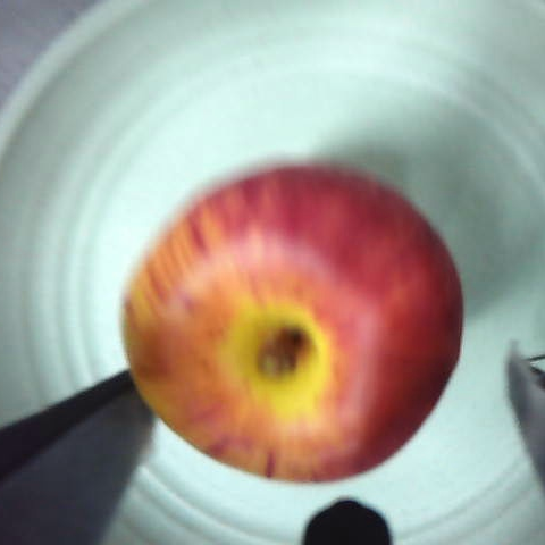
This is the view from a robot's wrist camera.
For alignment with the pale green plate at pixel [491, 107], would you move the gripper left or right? Right.
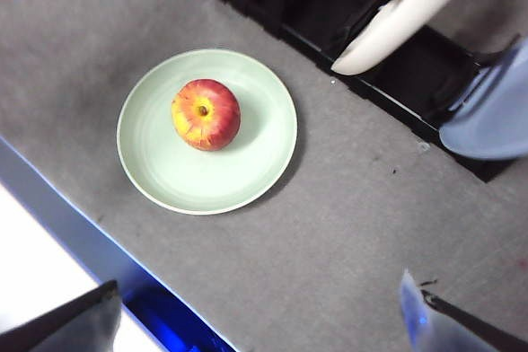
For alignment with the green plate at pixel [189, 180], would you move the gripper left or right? Left.
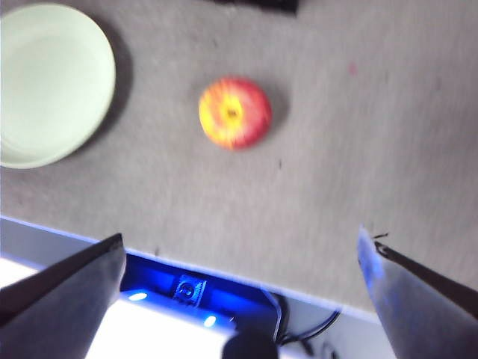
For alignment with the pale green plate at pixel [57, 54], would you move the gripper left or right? Left.
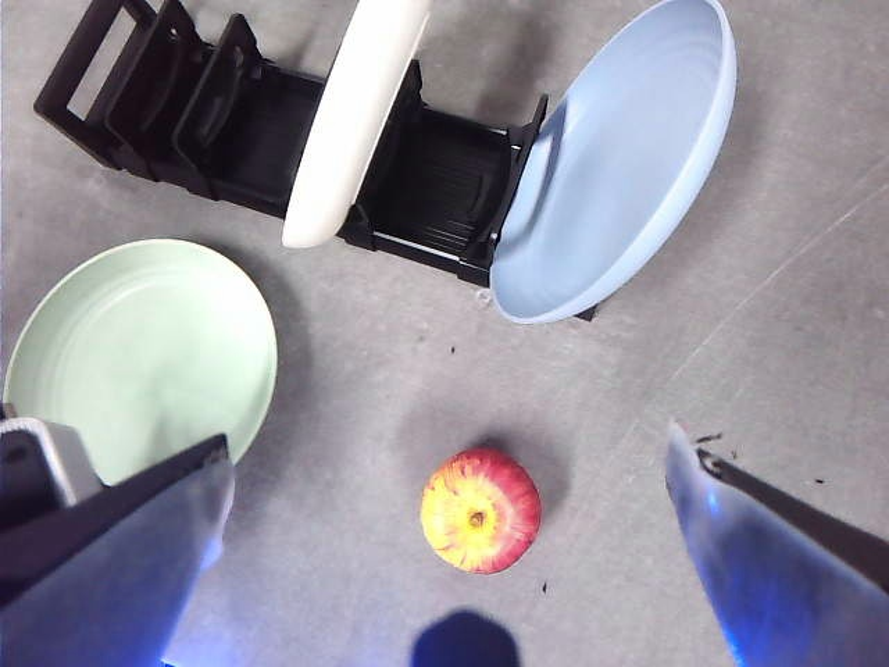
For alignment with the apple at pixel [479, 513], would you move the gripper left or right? Right.
